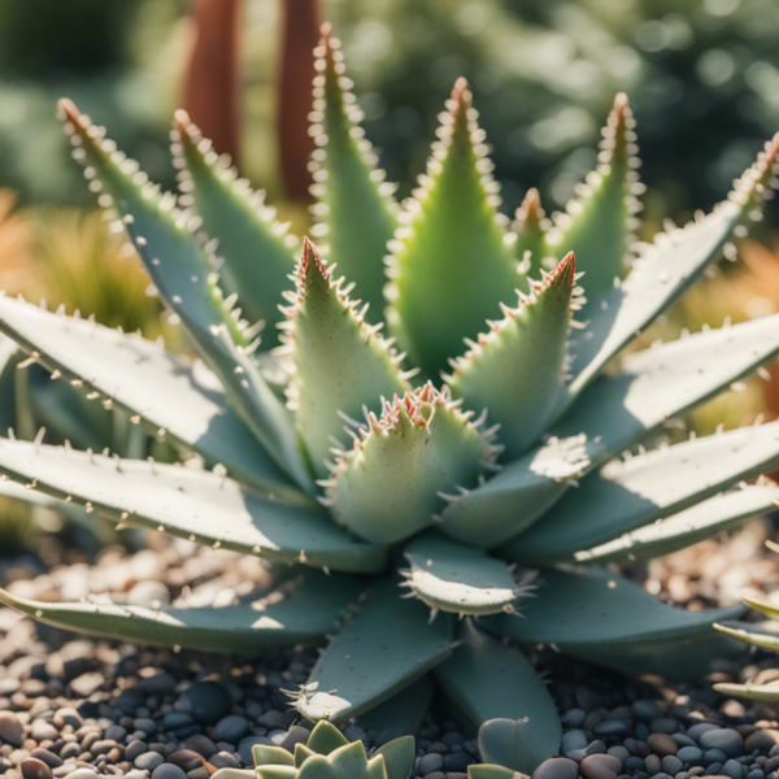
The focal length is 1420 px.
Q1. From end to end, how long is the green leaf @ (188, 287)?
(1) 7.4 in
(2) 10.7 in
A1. 2

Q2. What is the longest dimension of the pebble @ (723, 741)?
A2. 0.9 in.

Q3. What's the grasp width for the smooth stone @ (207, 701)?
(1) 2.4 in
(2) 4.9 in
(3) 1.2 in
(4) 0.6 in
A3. 3

